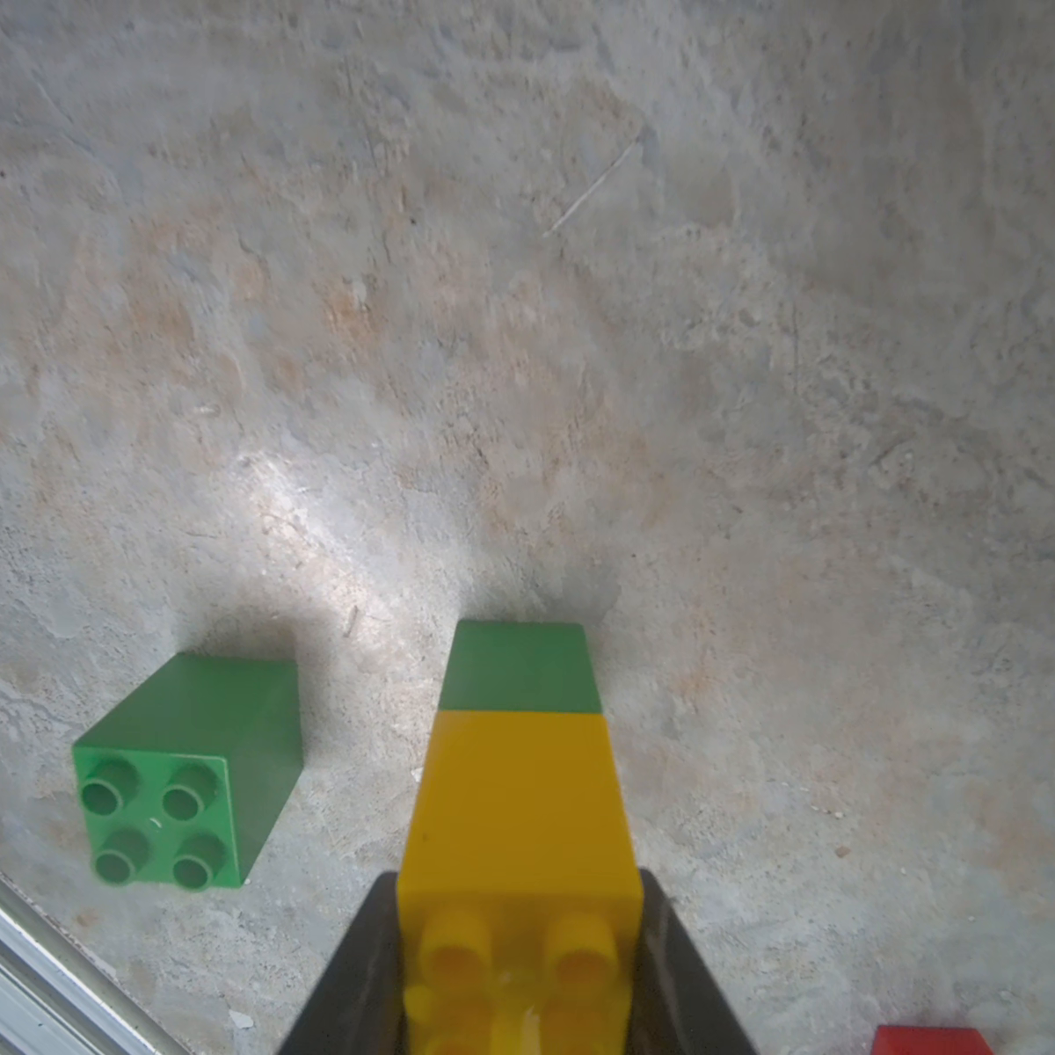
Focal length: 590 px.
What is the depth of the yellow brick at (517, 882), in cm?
7.6
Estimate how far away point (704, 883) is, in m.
0.171
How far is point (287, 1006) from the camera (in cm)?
18.9
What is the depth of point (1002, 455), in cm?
13.5
